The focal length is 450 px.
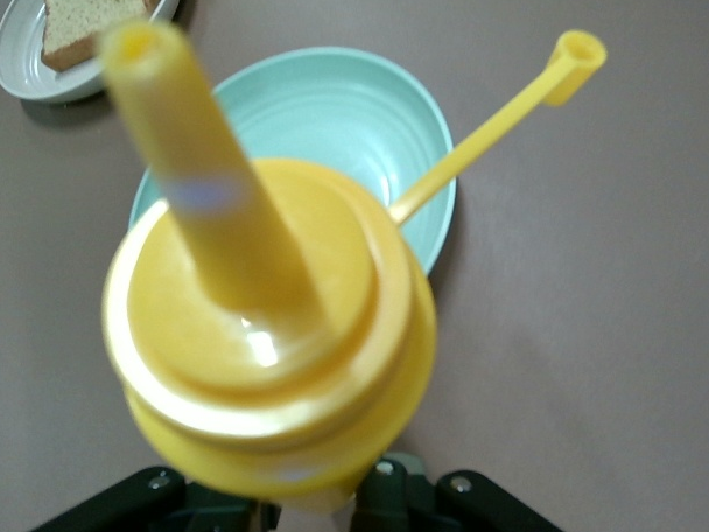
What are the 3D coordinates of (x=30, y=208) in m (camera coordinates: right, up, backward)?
(-0.259, 0.046, -0.359)

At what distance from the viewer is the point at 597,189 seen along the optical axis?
21.9cm

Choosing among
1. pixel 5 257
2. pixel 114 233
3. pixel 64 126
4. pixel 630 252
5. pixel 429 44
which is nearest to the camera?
pixel 630 252

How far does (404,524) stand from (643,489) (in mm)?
140

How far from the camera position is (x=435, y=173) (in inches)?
5.28

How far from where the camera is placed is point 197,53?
35.3cm

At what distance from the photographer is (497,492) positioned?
0.105m

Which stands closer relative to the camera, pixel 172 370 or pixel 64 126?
pixel 172 370

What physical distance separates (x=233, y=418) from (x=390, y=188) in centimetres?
20.2

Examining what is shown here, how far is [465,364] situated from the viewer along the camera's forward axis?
21.3 centimetres

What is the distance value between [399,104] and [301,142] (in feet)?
0.216

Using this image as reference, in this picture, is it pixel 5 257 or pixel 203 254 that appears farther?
pixel 5 257

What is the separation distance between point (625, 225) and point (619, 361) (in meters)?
0.064

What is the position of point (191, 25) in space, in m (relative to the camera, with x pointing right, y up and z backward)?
(-0.132, 0.196, -0.367)

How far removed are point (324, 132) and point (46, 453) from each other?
0.263 meters

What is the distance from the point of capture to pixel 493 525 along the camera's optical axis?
9.3cm

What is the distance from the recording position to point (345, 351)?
0.066 metres

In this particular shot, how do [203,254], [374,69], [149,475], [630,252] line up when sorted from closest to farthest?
[203,254] < [149,475] < [630,252] < [374,69]

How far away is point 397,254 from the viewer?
0.074 m

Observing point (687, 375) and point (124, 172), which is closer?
point (687, 375)

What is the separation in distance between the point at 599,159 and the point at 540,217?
0.042 meters

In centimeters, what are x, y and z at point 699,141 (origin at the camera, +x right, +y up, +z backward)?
(16.2, 5.9, -21.1)

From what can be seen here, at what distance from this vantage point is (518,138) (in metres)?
0.241
